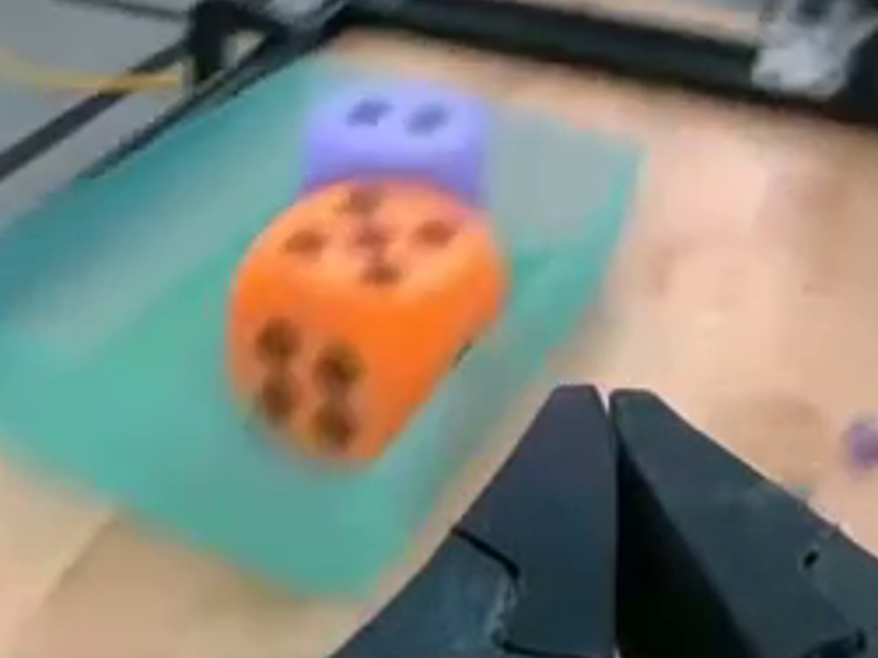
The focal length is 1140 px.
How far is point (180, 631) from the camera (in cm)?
35.5
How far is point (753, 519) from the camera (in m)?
0.077
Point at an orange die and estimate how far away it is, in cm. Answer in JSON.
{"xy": [369, 288], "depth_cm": 37.9}
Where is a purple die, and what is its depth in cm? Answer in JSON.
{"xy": [400, 131], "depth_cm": 47.0}
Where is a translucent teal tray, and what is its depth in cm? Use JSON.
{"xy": [75, 320], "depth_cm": 45.7}
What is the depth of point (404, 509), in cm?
37.7
